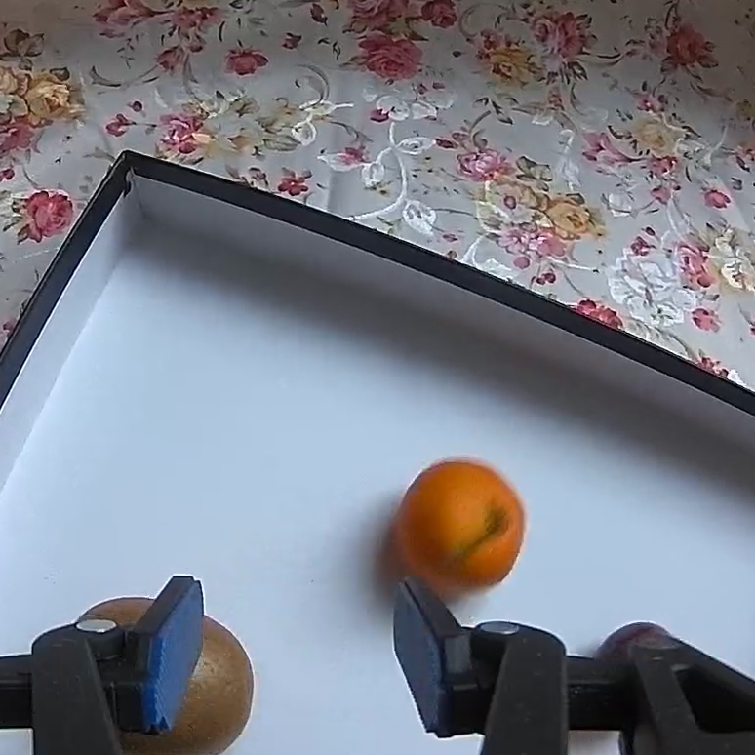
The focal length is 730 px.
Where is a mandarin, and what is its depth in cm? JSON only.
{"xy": [462, 517], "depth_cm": 21.2}
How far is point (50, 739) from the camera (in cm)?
7.0
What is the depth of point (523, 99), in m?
0.319
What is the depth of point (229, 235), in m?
0.262
